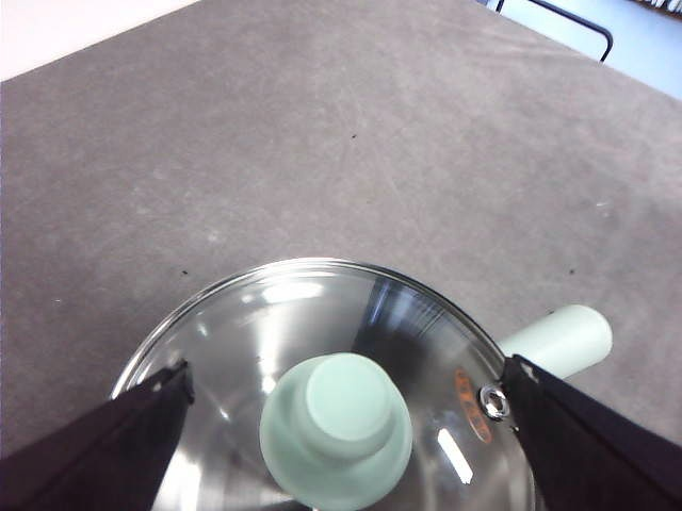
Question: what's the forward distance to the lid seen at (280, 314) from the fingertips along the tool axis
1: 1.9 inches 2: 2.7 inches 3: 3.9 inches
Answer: 2

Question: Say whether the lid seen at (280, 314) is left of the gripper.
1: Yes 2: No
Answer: 1

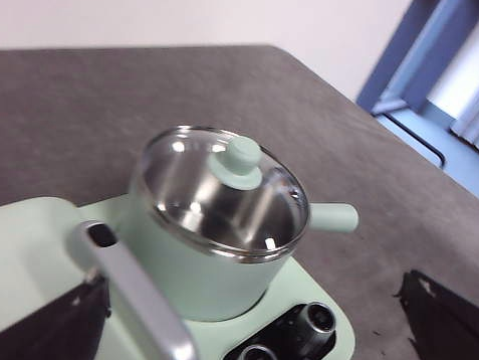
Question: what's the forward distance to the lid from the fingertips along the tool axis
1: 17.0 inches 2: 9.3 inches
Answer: 2

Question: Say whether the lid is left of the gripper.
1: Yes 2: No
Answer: 1

